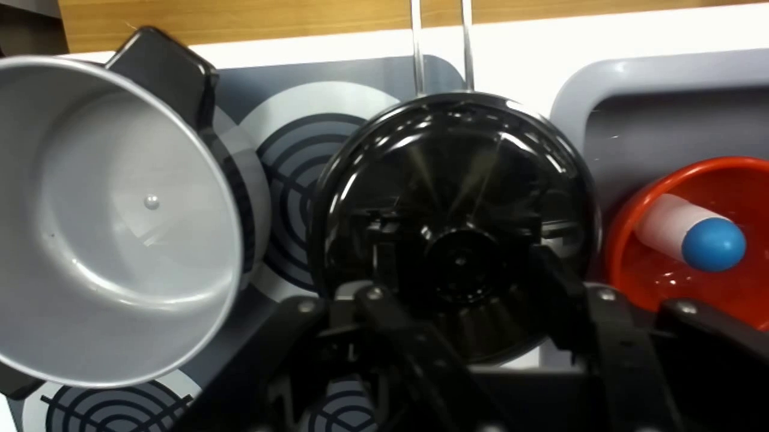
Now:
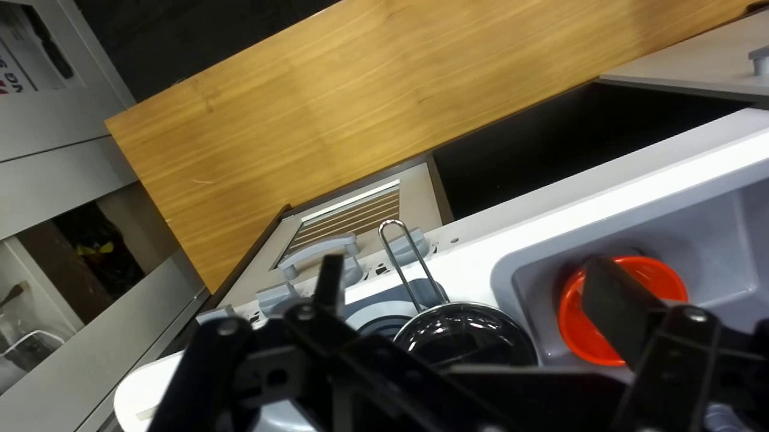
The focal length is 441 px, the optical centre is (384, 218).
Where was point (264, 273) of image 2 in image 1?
hidden
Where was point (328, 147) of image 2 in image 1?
hidden
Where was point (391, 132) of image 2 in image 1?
hidden
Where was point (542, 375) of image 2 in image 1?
on the gripper
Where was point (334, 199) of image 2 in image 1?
hidden
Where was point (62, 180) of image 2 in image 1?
out of view
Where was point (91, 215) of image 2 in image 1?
out of view
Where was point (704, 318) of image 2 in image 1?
on the gripper
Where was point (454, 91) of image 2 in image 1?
hidden
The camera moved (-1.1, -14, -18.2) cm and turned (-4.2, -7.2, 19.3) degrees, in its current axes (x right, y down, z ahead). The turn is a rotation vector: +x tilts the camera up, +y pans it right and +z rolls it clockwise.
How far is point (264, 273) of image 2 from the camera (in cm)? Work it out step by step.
Same point in image 1: hidden, so can't triangulate
Depth by eye ≈ 54.9 cm
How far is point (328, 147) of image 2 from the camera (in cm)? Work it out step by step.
Same point in image 1: hidden, so can't triangulate
Depth by eye ≈ 84.3 cm
